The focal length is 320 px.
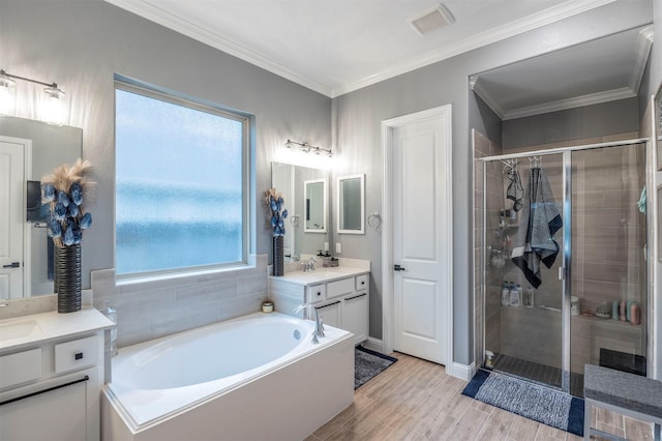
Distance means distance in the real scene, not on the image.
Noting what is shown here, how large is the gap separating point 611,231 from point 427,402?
2102 mm

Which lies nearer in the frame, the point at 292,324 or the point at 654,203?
the point at 654,203

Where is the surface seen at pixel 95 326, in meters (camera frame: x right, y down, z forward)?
(-1.20, 0.54, 1.62)

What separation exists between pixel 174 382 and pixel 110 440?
2.12 feet

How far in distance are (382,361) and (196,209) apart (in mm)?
2262

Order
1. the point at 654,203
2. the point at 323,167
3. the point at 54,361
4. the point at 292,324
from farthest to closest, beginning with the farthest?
the point at 323,167 > the point at 292,324 > the point at 654,203 > the point at 54,361

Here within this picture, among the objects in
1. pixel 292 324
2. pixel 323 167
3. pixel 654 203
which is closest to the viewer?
pixel 654 203

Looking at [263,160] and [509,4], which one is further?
[263,160]

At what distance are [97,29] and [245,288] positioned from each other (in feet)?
7.20

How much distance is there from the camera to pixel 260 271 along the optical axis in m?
3.03

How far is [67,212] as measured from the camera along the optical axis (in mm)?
1856

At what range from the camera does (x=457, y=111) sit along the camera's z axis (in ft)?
9.34

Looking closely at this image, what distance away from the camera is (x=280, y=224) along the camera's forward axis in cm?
309

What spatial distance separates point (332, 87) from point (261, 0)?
5.09ft

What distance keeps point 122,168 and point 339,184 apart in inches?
84.2

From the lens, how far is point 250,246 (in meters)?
3.05

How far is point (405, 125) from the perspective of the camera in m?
3.23

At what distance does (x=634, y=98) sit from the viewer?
121 inches

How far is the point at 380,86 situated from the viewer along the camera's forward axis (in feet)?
11.0

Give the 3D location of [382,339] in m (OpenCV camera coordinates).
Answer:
(0.54, 1.25, 3.35)

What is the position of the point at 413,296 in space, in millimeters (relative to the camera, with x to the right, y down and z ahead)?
(837, 773, 3213)

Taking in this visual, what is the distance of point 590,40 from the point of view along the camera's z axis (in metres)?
2.24

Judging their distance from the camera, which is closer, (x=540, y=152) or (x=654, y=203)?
(x=654, y=203)
